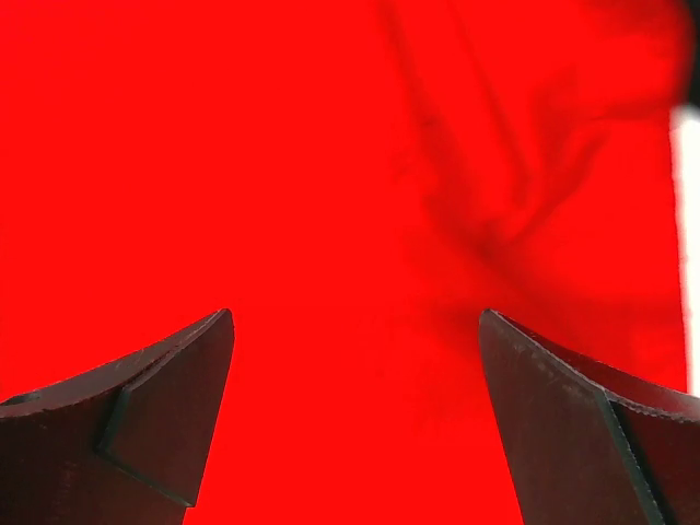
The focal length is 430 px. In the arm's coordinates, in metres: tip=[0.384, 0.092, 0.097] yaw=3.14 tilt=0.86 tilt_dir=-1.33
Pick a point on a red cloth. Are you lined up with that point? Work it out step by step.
Red cloth: pixel (358, 175)
Going straight down, the gripper lands at: (398, 295)
Offset right in the image ~ -0.021 m
Offset up in the image ~ 0.064 m
Image right, in the arm's axes = (cos(yaw), sin(yaw)) = (cos(3.14), sin(3.14)) = (-1.000, 0.002)
Image up, in the arm's axes = (-sin(yaw), cos(yaw)) = (-0.002, -1.000)
Move = offset right * image right + offset up * image up = -0.021 * (-1.000, 0.002) + 0.064 * (-0.002, -1.000) = (0.021, -0.064) m
New position = tip + move = (0.384, 0.092) + (0.021, -0.064) = (0.405, 0.028) m
Distance to move = sqrt(0.021**2 + (-0.064)**2) = 0.067 m
Lined up (within 0.02 m)? 0.067 >= 0.02, so no
